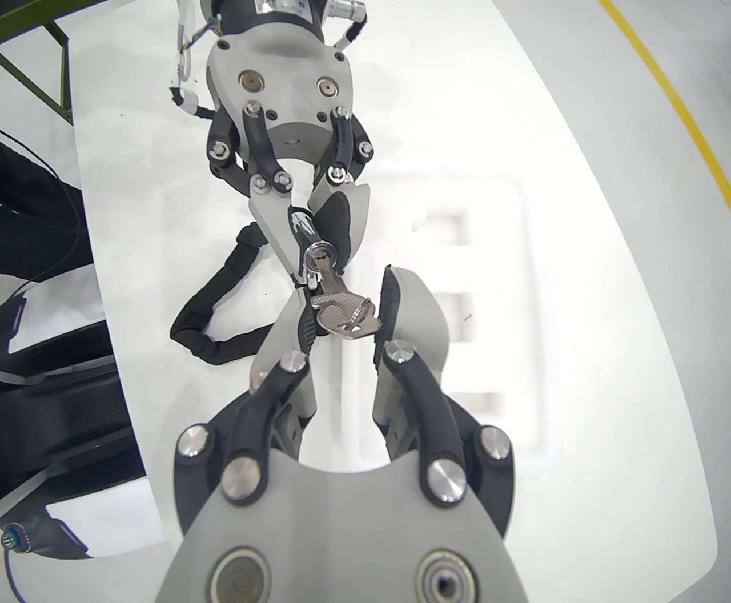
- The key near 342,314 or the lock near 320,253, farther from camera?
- the lock
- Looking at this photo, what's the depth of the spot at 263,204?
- approximately 13.7 cm
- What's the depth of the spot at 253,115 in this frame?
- approximately 12.4 cm
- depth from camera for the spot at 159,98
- approximately 31.9 cm
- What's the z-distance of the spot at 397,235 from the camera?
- approximately 27.2 cm
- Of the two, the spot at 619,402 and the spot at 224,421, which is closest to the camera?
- the spot at 224,421
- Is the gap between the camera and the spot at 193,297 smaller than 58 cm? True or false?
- true
